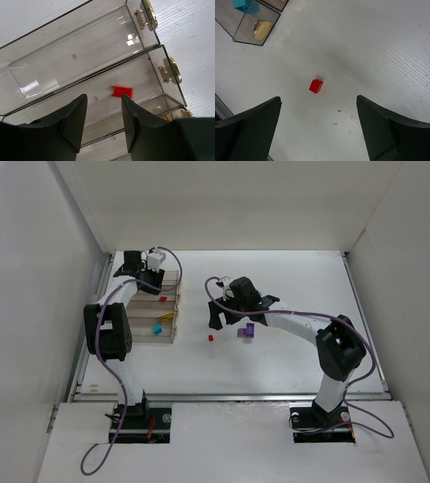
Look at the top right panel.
gripper opening for the loose red lego at (315, 86): 0.019 m.
